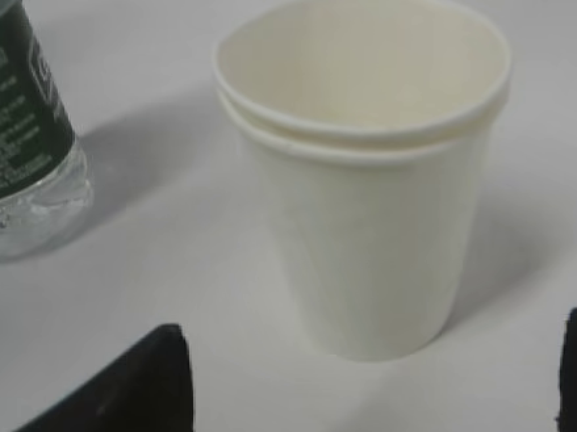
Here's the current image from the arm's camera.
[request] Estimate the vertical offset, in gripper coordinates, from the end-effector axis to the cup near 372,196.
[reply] up by 2.1 centimeters
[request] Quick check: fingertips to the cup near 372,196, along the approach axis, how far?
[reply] 3.0 centimeters
